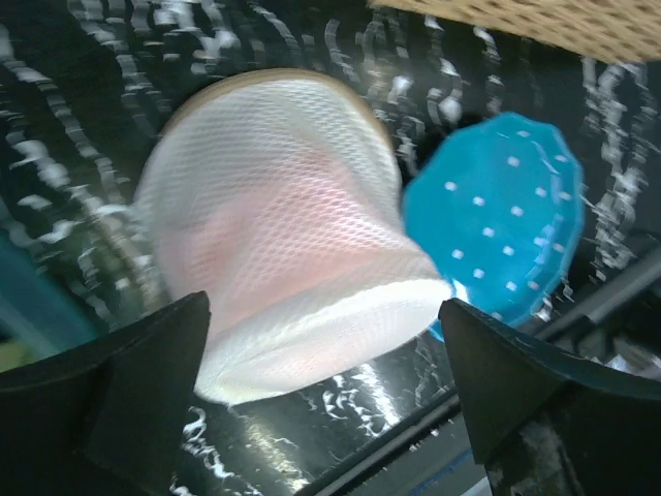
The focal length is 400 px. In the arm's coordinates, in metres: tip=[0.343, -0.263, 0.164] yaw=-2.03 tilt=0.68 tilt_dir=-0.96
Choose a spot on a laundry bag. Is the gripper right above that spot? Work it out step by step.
Laundry bag: pixel (266, 200)
Going straight down, the gripper lands at: (294, 268)
Offset right in the picture ≈ -0.006 m
Offset up in the picture ≈ 0.027 m
Picture right, in the arm's axes = (cos(yaw), sin(yaw)) = (cos(-2.03), sin(-2.03)) = (-0.443, -0.896)
Picture up, in the arm's axes = (-sin(yaw), cos(yaw)) = (0.896, -0.443)
Move = offset right × picture right + offset up × picture up = -0.006 × (-0.443, -0.896) + 0.027 × (0.896, -0.443) = (0.027, -0.007) m
New position = tip + move = (0.343, -0.263) + (0.027, -0.007) = (0.370, -0.270) m
Distance to move = √(0.027² + (-0.007)²) = 0.028 m
Lined up (within 0.02 m)? 0.028 ≥ 0.02, so no
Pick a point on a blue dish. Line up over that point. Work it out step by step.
Blue dish: pixel (492, 207)
Going straight down, the gripper lands at: (294, 268)
Offset right in the picture ≈ 0.203 m
Offset up in the picture ≈ 0.002 m
Picture right, in the arm's axes = (cos(yaw), sin(yaw)) = (cos(-2.03), sin(-2.03)) = (-0.443, -0.896)
Picture up, in the arm's axes = (-sin(yaw), cos(yaw)) = (0.896, -0.443)
Move = offset right × picture right + offset up × picture up = 0.203 × (-0.443, -0.896) + 0.002 × (0.896, -0.443) = (-0.088, -0.183) m
New position = tip + move = (0.343, -0.263) + (-0.088, -0.183) = (0.255, -0.446) m
Distance to move = √((-0.088)² + (-0.183)²) = 0.203 m
Lined up before the move (within 0.02 m)? 0.203 ≥ 0.02, so no
